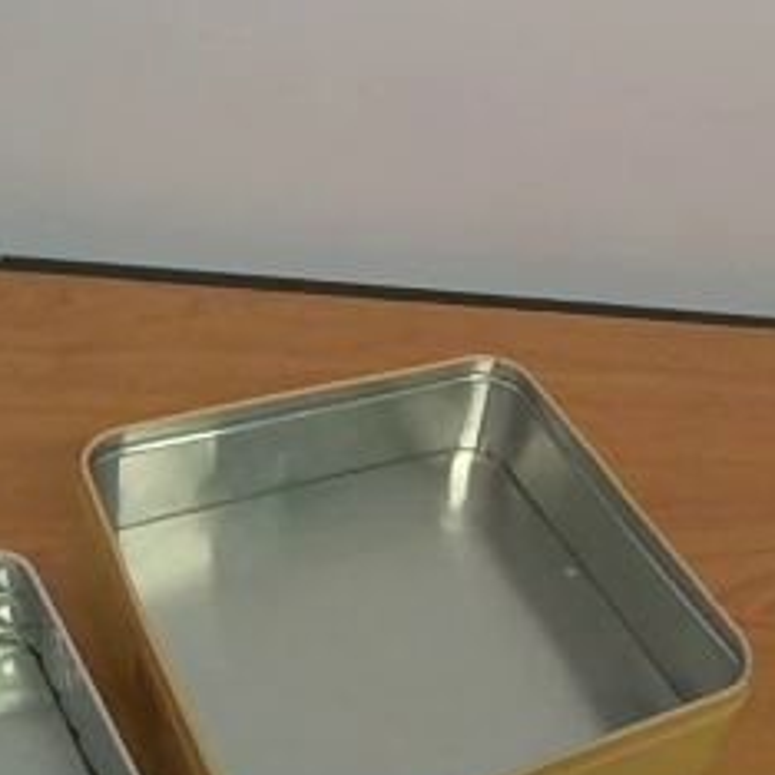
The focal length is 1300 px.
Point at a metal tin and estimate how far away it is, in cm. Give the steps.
Pixel: (418, 640)
Edge pixels: (136, 726), (639, 511)
Size in the image = √((639 − 136)² + (726 − 511)²) = 547 px
Actual size ≈ 19.2 cm
Distance from the camera = focal length × actual size / size in the image = 1300 × 19.2 / 547 = 45.6 cm
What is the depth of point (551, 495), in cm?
53.0
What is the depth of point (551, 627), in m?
0.496
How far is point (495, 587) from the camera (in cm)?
50.9
